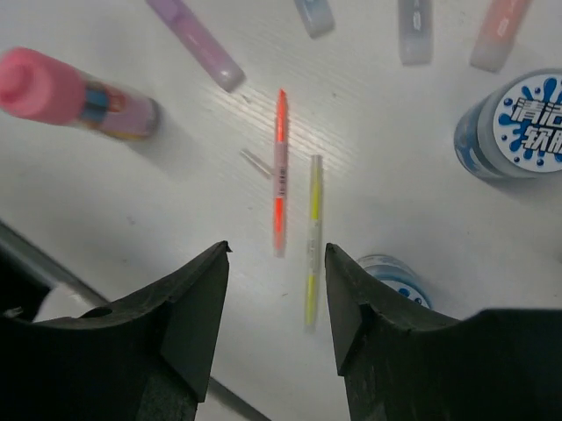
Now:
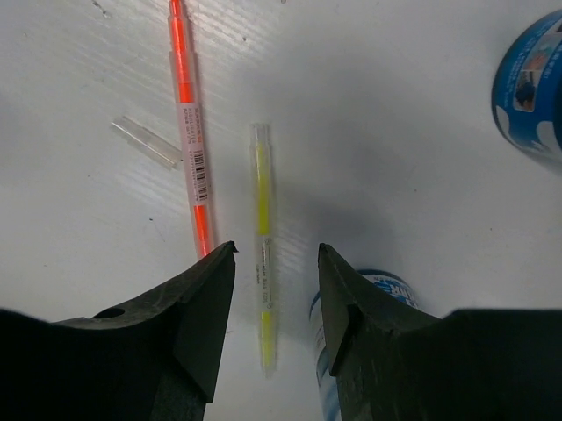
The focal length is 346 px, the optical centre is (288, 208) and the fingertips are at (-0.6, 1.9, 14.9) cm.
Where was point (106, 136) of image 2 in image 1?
[236, 158]
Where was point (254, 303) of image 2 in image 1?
[303, 268]
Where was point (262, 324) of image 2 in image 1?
[308, 285]
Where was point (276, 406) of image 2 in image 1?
[312, 363]
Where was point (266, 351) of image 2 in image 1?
[309, 309]
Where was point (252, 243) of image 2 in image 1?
[306, 224]
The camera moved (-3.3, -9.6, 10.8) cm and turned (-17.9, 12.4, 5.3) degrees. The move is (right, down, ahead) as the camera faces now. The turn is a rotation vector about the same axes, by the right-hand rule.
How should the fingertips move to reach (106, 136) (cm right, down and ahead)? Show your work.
In image 1: (236, 158)
Lens distortion: small
Corrected for the turn = (236, 158) rotated by (17.9, -12.4, -5.3) degrees = (134, 41)
Disparity in y = 41 - 136 = -95 px
Pixels from centre = 41 - 208 = -167 px
Depth = (focal length * move down - pixels from centre * move ahead) / disparity = (346 * (-9.6) - (-167) * 10.8) / (-95) = (-3321.6 - (-1803.6)) / (-95) = -1518 / (-95) = 16.0 cm
Right of the camera = (x - centre x) * depth / focal length = (106 - 288) * 16.0 / 346 = -8.4 cm
Down from the camera = (y - centre y) * depth / focal length = (136 - 208) * 16.0 / 346 = -3.3 cm
Offset = (right, down, depth) - fingertips = (-8.4, -3.3, 16.0) - (-0.6, 1.9, 14.9) = (-7.8, -5.2, 1.1) cm
If I closed now, would that point be between the fingertips? no
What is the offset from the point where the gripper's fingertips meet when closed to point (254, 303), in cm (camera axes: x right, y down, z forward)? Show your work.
In image 1: (303, 268)
Lens distortion: small
Corrected for the turn = (303, 268) rotated by (17.9, -12.4, -5.3) degrees = (228, 161)
Disparity in y = 161 - 303 = -142 px
Pixels from centre = 161 - 208 = -47 px
Depth = (focal length * move down - pixels from centre * move ahead) / disparity = (346 * (-9.6) - (-47) * 10.8) / (-142) = (-3321.6 - (-507.6)) / (-142) = -2814 / (-142) = 19.8 cm
Right of the camera = (x - centre x) * depth / focal length = (254 - 288) * 19.8 / 346 = -1.9 cm
Down from the camera = (y - centre y) * depth / focal length = (303 - 208) * 19.8 / 346 = 5.4 cm
Offset = (right, down, depth) - fingertips = (-1.9, 5.4, 19.8) - (-0.6, 1.9, 14.9) = (-1.3, 3.5, 4.9) cm
If I closed now, would that point be between the fingertips? no
